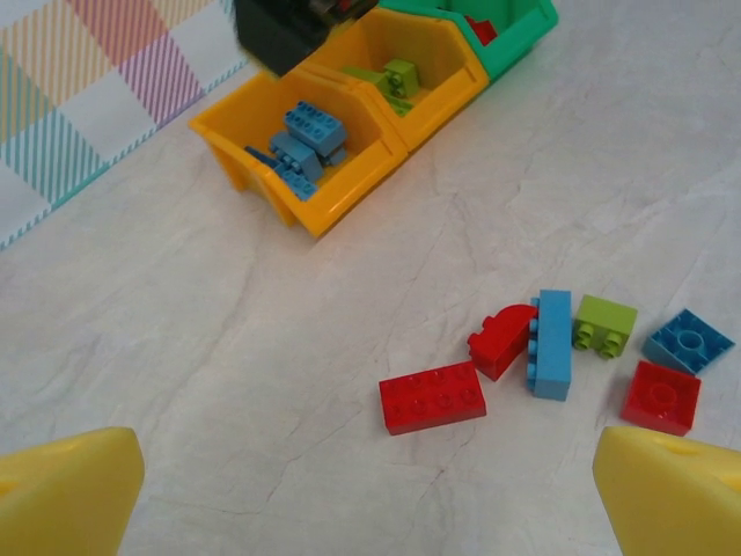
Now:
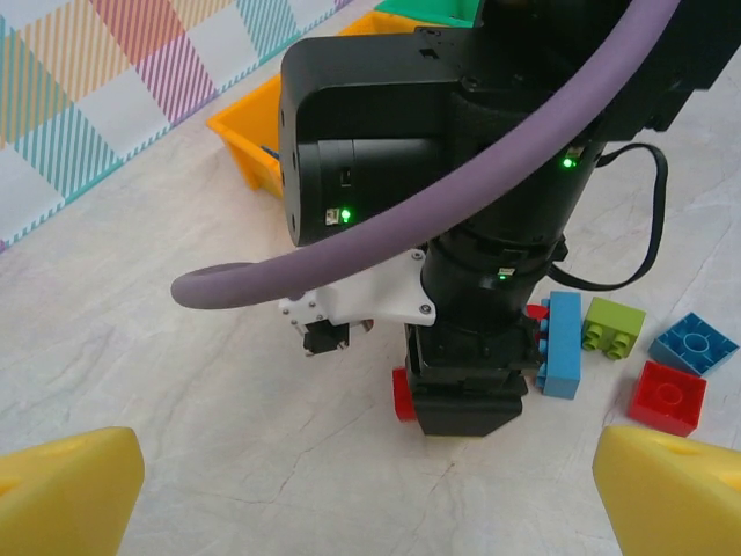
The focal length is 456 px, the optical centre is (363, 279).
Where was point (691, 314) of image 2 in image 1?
[685, 311]
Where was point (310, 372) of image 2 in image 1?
[297, 378]
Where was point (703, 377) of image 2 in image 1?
[697, 376]
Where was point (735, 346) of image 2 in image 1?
[731, 343]
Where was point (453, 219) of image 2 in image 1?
moved
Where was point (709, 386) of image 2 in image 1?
[703, 385]
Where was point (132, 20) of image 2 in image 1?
[113, 20]
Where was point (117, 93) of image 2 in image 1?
[100, 95]
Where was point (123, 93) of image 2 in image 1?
[106, 95]
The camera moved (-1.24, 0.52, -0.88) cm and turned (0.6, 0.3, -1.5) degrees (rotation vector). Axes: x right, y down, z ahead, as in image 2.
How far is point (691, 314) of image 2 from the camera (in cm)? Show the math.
Same point in image 1: (685, 311)
Lens distortion: small
Corrected for the turn = (685, 311) rotated by (-0.6, -0.3, 1.5) degrees = (681, 324)
Disparity in x = 681 − 691 = -10 px
Pixels from centre = 681 − 363 = 318 px
Depth = (focal length × move right − pixels from centre × move ahead) ÷ disparity = (456 × (-1.24) − 318 × (-0.88)) ÷ (-10) = (-565.44 − (-279.84)) ÷ (-10) = -285.6 ÷ (-10) = 28.6 cm
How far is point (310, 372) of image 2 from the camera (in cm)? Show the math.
Same point in image 1: (297, 378)
Lens distortion: small
Corrected for the turn = (297, 378) rotated by (-0.6, -0.3, 1.5) degrees = (292, 381)
Disparity in x = 292 − 310 = -18 px
Pixels from centre = 292 − 363 = -71 px
Depth = (focal length × move right − pixels from centre × move ahead) ÷ disparity = (456 × (-1.24) − (-71) × (-0.88)) ÷ (-18) = (-565.44 − 62.48) ÷ (-18) = -627.92 ÷ (-18) = 34.9 cm
